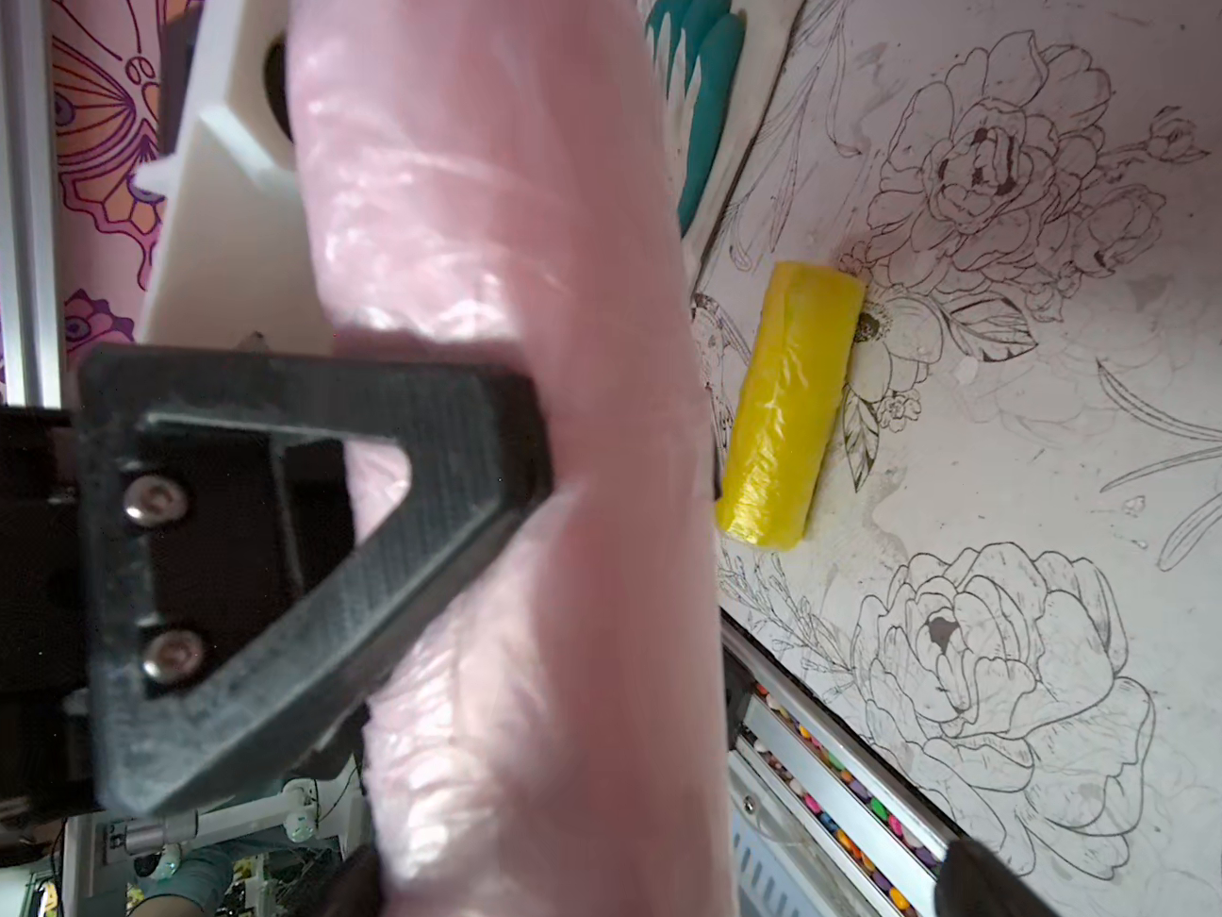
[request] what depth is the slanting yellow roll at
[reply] 32.8 centimetres
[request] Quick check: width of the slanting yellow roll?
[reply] 5.1 centimetres
